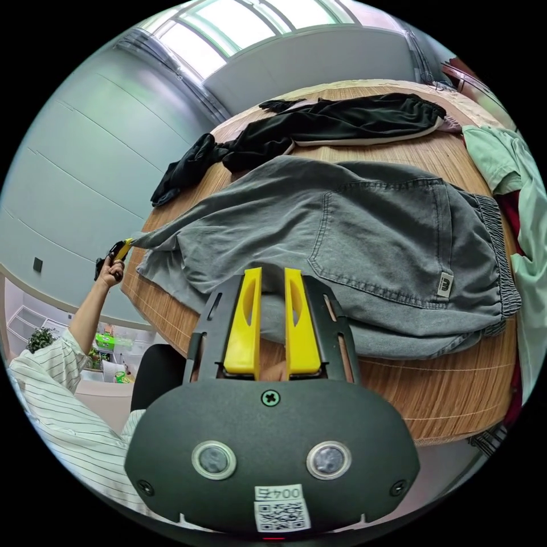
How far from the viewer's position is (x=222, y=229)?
1.253 ft

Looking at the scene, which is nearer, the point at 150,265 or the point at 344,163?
the point at 344,163

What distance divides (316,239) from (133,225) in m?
1.868

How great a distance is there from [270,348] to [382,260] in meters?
0.212

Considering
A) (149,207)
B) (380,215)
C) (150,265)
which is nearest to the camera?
(380,215)

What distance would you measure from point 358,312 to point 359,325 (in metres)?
0.019

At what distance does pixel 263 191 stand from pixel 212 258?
0.202 meters

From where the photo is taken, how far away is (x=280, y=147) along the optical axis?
38.6cm

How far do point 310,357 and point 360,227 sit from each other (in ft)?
0.733

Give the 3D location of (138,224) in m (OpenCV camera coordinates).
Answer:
(-1.414, -0.564, 1.280)

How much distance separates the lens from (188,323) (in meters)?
0.363

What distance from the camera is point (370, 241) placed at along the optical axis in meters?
0.203

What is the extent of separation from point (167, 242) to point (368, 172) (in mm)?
545

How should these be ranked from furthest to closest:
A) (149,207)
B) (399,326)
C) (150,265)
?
(149,207) > (150,265) > (399,326)

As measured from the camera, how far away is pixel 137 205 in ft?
4.022

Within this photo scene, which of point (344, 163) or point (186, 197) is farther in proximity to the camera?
point (186, 197)

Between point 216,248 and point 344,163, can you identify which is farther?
point 216,248

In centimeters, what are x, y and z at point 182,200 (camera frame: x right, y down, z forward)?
(-45.5, -39.1, 67.9)

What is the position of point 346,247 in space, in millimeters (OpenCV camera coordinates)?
(113, -45, 222)

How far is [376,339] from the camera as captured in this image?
0.519ft

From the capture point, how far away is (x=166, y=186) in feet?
2.324

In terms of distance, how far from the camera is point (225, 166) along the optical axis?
47.2 centimetres

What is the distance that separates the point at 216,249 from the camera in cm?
37.6
